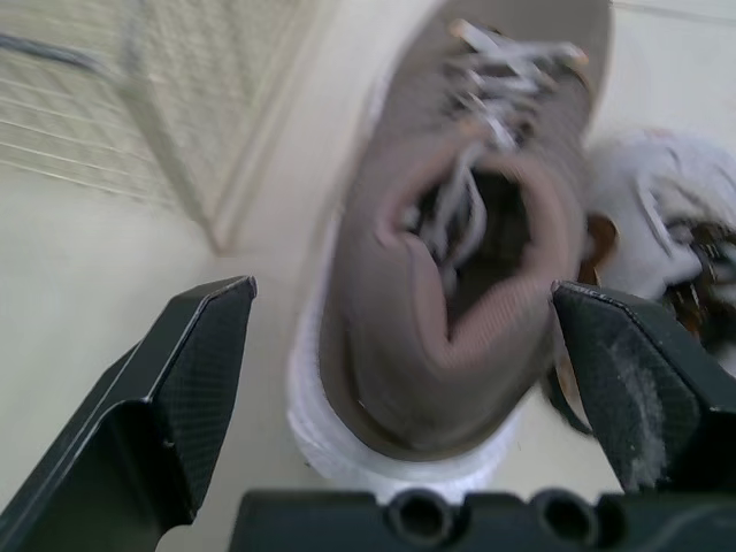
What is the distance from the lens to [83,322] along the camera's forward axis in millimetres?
179

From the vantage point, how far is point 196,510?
0.070 meters

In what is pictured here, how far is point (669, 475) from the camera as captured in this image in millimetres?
65

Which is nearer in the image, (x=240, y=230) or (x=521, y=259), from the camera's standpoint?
(x=521, y=259)

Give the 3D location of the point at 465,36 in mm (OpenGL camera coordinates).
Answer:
(32, 79, -147)

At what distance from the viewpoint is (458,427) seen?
0.095 m

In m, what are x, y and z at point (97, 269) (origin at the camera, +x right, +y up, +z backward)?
(-0.114, 0.003, -0.188)

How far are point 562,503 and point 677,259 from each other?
0.133 metres

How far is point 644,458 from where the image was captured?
7.0cm

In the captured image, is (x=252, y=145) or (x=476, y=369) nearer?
(x=476, y=369)

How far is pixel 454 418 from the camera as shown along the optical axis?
0.092 metres

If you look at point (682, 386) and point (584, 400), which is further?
point (584, 400)

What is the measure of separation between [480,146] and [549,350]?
0.048m

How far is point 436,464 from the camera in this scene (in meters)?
0.110

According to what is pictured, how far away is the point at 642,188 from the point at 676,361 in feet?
0.448

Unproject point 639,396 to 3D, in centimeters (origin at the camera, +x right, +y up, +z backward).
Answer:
(4.4, -1.9, -7.1)

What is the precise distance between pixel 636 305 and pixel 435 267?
36 mm

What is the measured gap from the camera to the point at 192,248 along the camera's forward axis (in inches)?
7.69

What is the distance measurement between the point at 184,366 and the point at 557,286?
76 millimetres

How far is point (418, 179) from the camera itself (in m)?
0.097

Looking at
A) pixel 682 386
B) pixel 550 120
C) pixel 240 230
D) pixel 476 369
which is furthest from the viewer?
pixel 240 230

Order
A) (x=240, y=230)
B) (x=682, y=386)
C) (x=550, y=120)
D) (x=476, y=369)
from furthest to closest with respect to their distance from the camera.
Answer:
(x=240, y=230) > (x=550, y=120) > (x=476, y=369) > (x=682, y=386)

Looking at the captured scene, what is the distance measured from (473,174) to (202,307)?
0.212 ft
